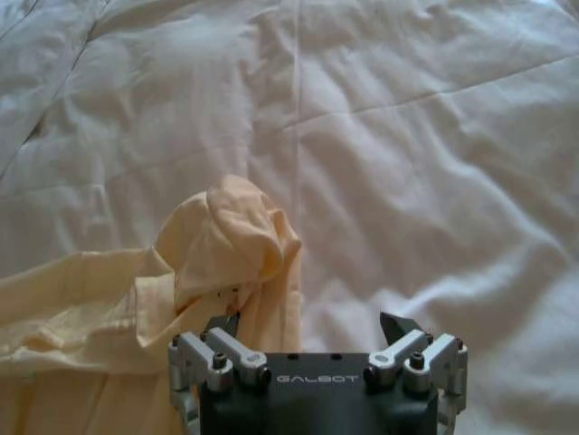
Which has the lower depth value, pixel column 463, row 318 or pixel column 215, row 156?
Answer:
pixel column 463, row 318
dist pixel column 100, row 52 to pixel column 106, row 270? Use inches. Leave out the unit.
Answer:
21.3
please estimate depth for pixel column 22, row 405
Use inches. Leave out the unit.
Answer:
14.2
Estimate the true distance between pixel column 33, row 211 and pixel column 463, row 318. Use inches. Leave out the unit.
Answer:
26.7
